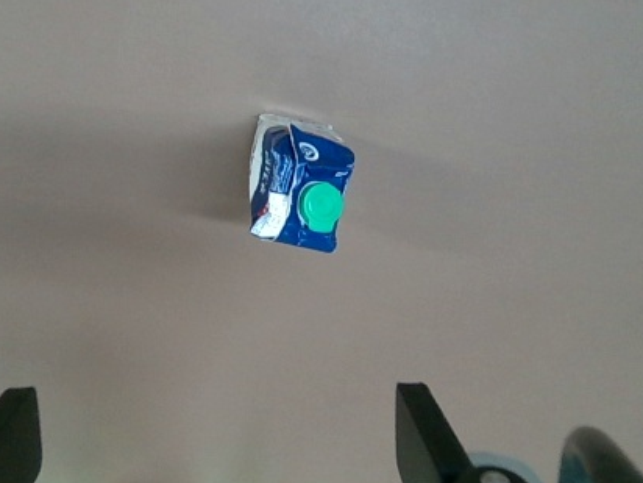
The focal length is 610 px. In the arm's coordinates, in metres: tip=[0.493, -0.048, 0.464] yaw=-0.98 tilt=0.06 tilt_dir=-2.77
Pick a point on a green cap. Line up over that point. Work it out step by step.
Green cap: at (322, 203)
Where the gripper would land: (248, 158)
Error right in the image: about 0.056 m
Error up in the image: about -0.008 m
Image right, in the arm's axes = (cos(yaw), sin(yaw)) = (cos(-0.98), sin(-0.98)) = (0.557, -0.830)
Image up, in the arm's axes = (-sin(yaw), cos(yaw)) = (0.830, 0.557)
Move = error right * image right + error up * image up = 0.056 * (0.557, -0.830) + (-0.008) * (0.830, 0.557) = (0.025, -0.051) m
Target = tip + move = (0.493, -0.048) + (0.025, -0.051) = (0.518, -0.099) m
Length of the move = sqrt(0.025^2 + (-0.051)^2) = 0.057 m
Lined up before the move (within 0.02 m)? 0.057 >= 0.02, so no
